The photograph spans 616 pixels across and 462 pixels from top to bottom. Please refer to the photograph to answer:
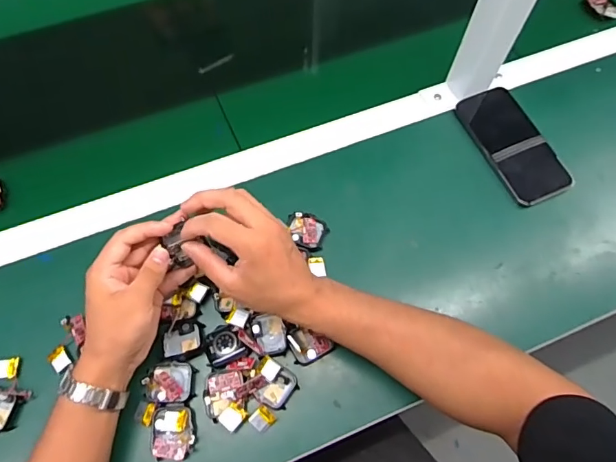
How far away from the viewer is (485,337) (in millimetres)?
406

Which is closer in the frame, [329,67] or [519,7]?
[519,7]

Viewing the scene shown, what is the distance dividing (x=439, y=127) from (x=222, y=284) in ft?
1.11

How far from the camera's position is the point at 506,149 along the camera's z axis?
0.55m

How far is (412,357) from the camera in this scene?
40.4 cm

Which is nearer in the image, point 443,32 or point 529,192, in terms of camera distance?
point 529,192

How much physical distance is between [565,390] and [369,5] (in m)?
0.73

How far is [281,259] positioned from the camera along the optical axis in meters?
0.40

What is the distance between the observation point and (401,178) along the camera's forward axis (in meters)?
0.54

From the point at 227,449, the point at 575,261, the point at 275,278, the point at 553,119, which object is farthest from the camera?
the point at 553,119

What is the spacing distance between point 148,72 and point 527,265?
1.05 metres

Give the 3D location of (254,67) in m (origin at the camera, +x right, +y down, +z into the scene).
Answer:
(-0.142, -0.435, 1.218)

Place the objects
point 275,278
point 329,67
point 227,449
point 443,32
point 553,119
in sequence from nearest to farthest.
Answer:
point 275,278 < point 227,449 < point 553,119 < point 443,32 < point 329,67

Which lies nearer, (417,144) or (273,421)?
(273,421)

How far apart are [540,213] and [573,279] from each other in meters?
0.08

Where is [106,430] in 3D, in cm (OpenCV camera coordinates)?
(-17.2, 17.0, 39.0)

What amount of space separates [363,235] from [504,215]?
6.43 inches

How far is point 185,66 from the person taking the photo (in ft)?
3.88

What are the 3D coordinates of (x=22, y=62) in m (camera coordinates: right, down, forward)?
(-0.664, -0.392, 1.062)

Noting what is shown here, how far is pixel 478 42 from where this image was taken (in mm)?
507

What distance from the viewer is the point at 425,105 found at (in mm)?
578

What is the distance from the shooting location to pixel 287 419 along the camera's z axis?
44.1 centimetres

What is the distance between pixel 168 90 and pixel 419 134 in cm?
86.3
